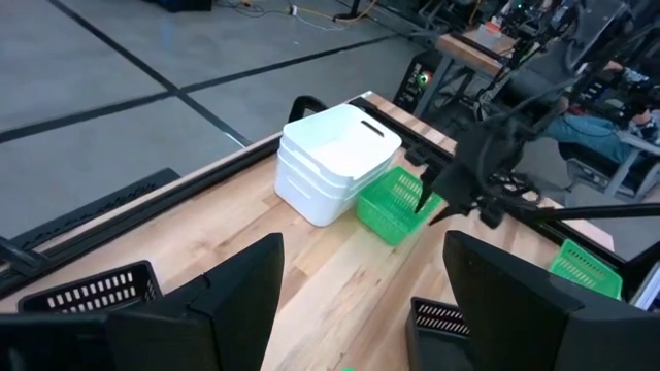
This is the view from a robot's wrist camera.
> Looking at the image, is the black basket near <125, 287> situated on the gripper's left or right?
left
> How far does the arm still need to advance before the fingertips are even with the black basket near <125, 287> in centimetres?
22.0
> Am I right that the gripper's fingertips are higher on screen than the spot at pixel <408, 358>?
yes
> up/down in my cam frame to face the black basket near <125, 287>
down
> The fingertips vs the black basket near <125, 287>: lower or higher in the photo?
higher
